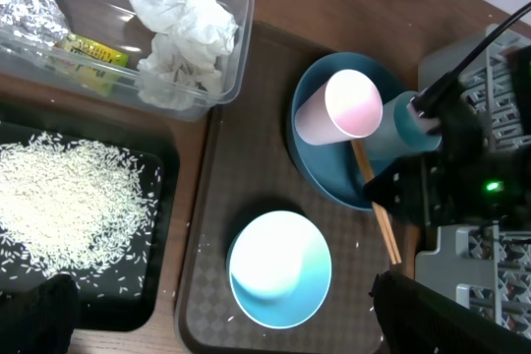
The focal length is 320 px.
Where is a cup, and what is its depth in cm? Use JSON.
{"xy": [337, 117], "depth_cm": 36.3}
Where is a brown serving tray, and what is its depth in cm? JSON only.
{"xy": [253, 185], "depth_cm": 38.6}
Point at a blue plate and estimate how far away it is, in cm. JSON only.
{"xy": [324, 162], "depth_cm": 41.9}
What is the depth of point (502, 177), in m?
0.23
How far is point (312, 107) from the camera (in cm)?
36.4
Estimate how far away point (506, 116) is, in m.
0.40
